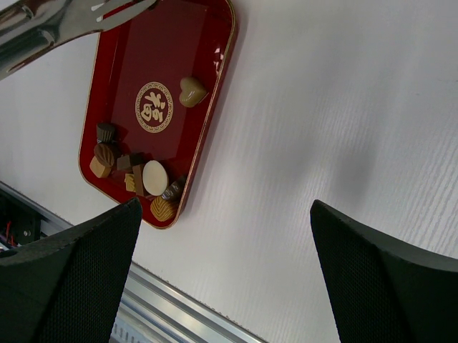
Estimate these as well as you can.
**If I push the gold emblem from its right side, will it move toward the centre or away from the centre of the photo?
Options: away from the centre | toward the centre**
away from the centre

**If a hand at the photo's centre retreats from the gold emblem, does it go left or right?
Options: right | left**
right

